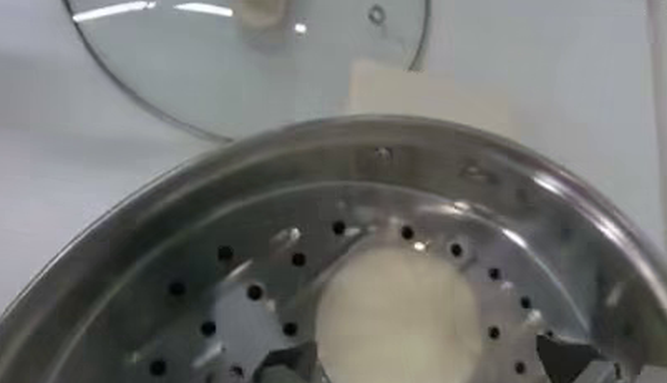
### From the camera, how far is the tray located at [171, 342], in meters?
0.25m

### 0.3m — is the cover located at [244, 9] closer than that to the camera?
no

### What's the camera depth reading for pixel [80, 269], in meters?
0.24m

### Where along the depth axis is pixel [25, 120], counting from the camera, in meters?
0.40m

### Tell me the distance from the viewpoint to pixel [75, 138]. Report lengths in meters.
0.40m

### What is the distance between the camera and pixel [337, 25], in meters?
0.46m

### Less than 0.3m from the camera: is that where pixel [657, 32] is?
no

